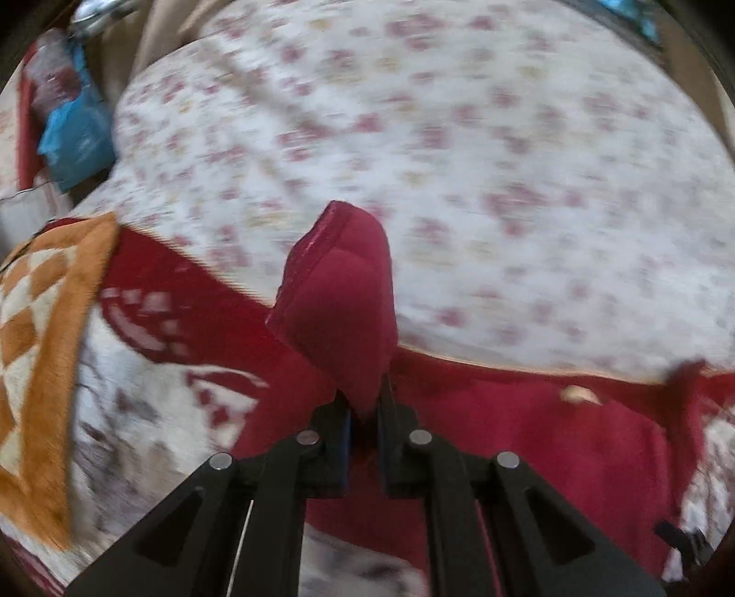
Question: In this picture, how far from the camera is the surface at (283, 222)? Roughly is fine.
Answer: About 29 cm from the camera.

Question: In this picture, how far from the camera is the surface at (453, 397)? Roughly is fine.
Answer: About 27 cm from the camera.

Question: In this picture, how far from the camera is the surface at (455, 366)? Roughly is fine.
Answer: About 31 cm from the camera.

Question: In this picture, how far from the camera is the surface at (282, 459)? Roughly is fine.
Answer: About 6 cm from the camera.

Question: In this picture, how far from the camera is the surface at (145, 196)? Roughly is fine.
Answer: About 33 cm from the camera.

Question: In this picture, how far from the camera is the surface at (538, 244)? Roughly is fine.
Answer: About 25 cm from the camera.

